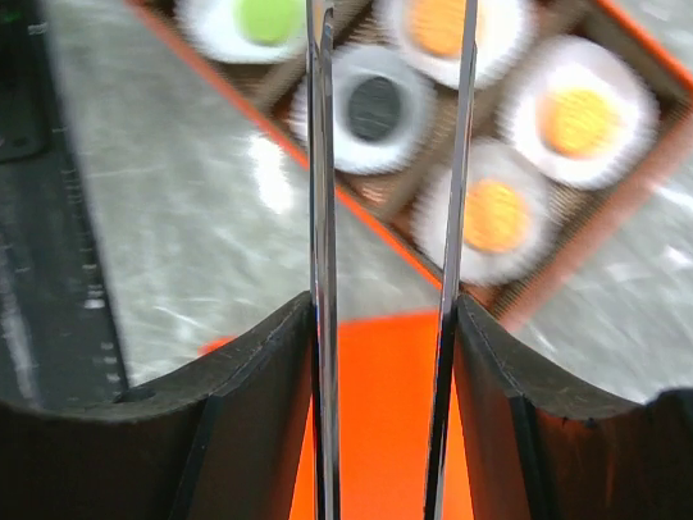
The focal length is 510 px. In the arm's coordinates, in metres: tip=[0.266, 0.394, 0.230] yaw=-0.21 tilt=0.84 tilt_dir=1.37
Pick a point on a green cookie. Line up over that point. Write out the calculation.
Green cookie: at (268, 12)
Spot straight below the gripper: (401, 260)
Offset right in the picture ≈ -0.092 m
Offset up in the picture ≈ 0.168 m
Picture right, in the arm's axes = (cos(yaw), sin(yaw)) = (cos(-0.21), sin(-0.21)) = (0.978, -0.208)
Picture up, in the arm's axes = (-sin(yaw), cos(yaw)) = (0.208, 0.978)
Move = offset right × picture right + offset up × picture up = -0.092 × (0.978, -0.208) + 0.168 × (0.208, 0.978) = (-0.055, 0.183) m
Goal = tip + move = (0.266, 0.394) + (-0.055, 0.183) = (0.211, 0.577) m
Length of the move = √((-0.055)² + 0.183²) = 0.191 m
Lined up before the move (within 0.02 m)? 0.191 ≥ 0.02, so no
